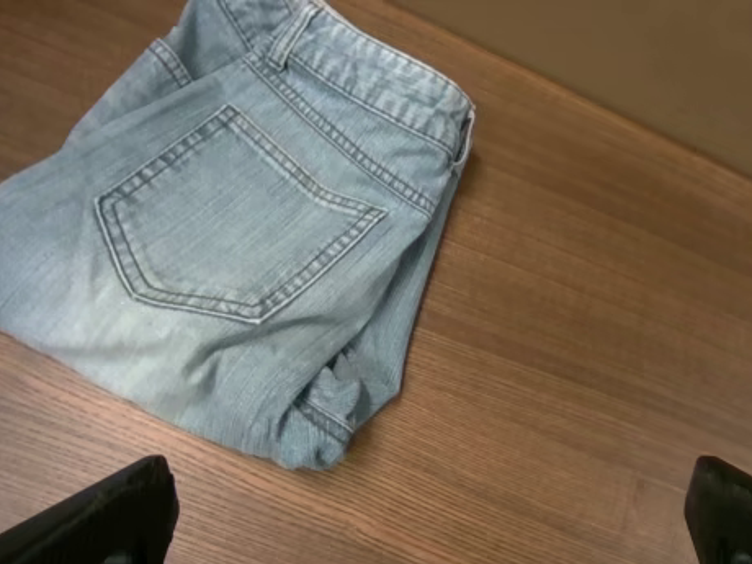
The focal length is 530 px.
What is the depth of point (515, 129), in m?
0.420
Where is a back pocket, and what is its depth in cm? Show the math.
Pixel: (226, 228)
Opposite edges: (131, 295), (303, 170)
Size in the image = √((303 − 131)² + (295 − 170)²) = 213 px
Real size ≈ 12.6 cm
Depth = focal length × real size / size in the image = 530 × 12.6 / 213 = 31.4 cm
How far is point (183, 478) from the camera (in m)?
0.291
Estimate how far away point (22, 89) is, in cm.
34.7
